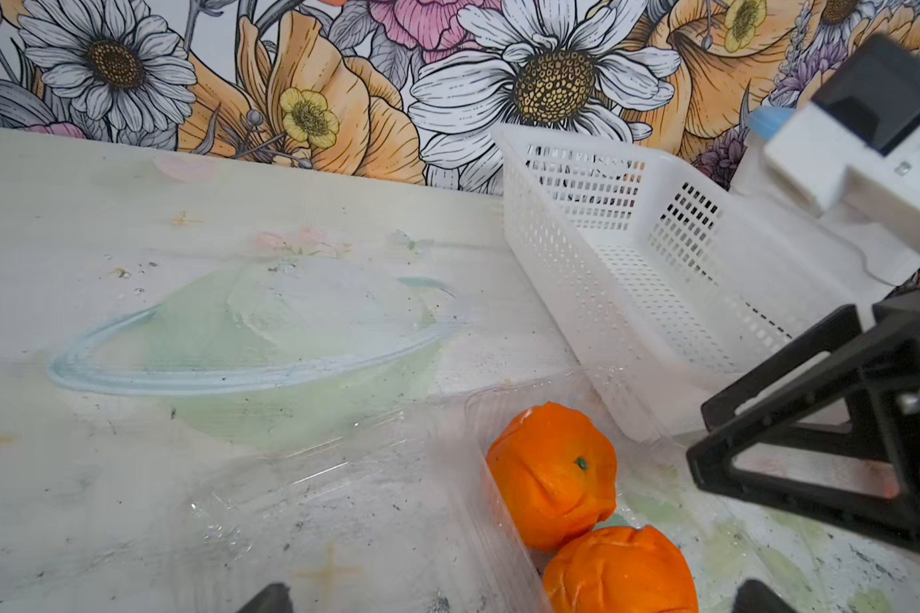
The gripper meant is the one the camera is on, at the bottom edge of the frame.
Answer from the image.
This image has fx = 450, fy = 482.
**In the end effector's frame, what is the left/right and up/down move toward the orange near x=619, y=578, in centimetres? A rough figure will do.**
Go 4 cm right and 8 cm down.

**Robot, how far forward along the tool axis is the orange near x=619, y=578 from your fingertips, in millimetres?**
Still 73 mm.

